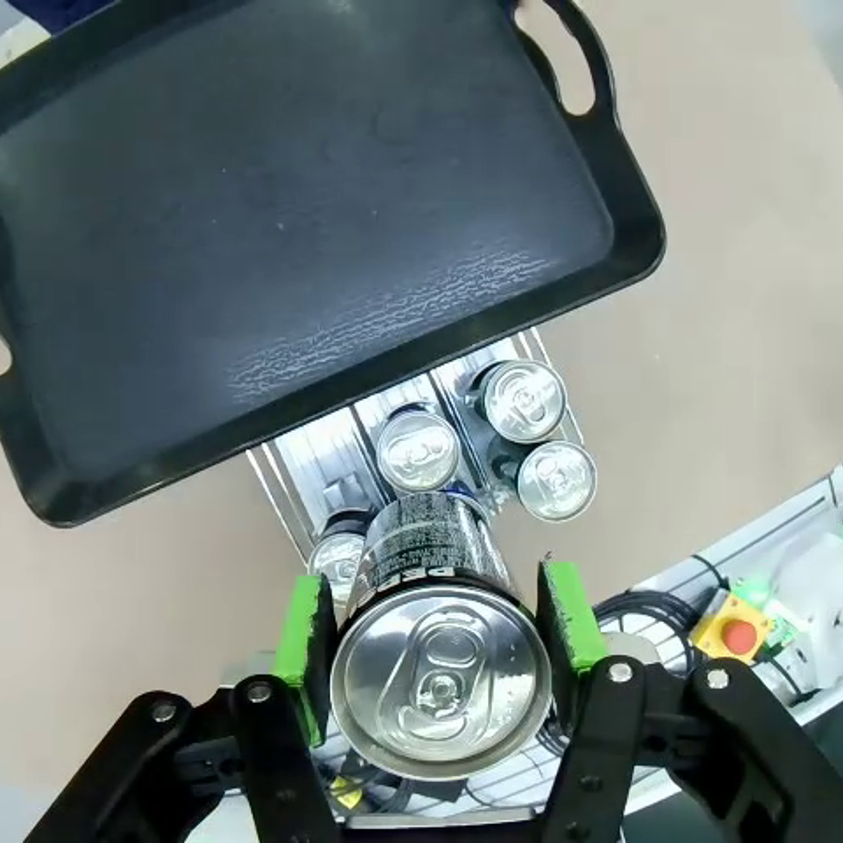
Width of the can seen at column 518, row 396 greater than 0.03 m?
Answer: Yes
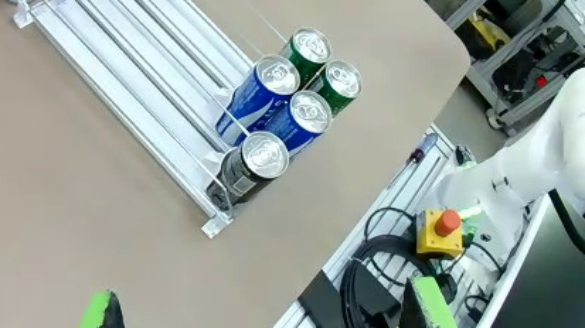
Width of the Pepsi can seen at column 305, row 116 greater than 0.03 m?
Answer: Yes
